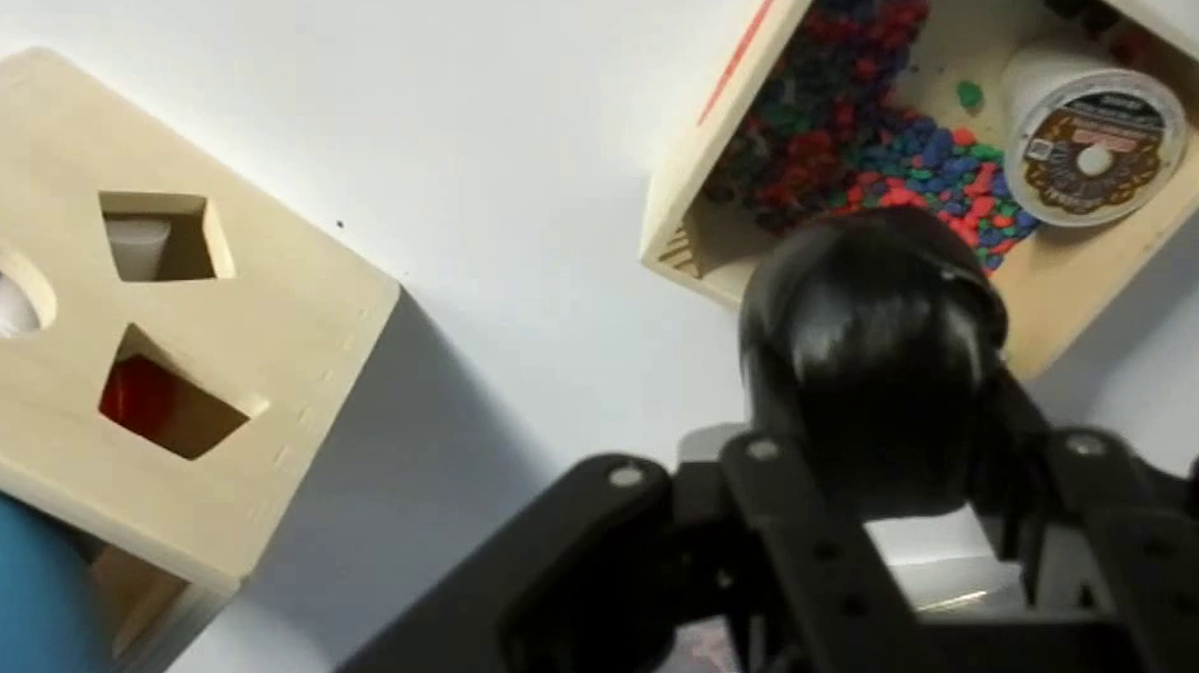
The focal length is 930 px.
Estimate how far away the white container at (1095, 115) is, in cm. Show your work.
Physical size ~ 5.4 cm
Edge pixels: (1094, 43), (1097, 224)
Size in the image = sqrt((1097 - 1094)**2 + (224 - 43)**2) = 181 px
Distance from the camera = focal length * physical size / size in the image = 930 * 5.4 / 181 = 27.7 cm
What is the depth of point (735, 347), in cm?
37.3
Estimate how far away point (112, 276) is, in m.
0.268
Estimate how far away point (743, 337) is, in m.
0.172
